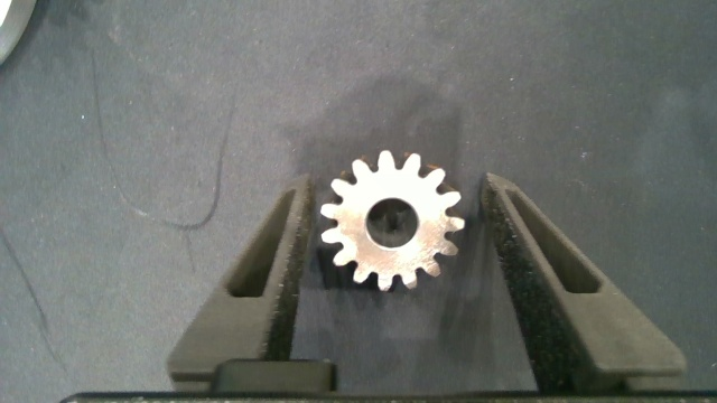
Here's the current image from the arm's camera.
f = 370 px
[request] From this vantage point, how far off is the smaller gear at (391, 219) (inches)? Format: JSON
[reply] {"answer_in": 4.9}
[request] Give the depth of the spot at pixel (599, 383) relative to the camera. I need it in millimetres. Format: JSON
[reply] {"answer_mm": 63}
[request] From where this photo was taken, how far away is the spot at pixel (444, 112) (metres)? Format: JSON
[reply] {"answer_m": 0.125}
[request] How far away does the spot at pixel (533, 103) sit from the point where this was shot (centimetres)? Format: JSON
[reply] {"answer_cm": 12.3}
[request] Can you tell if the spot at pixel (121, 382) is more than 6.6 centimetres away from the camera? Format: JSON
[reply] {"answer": true}
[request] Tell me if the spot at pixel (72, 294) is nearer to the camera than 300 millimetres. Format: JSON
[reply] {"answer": true}
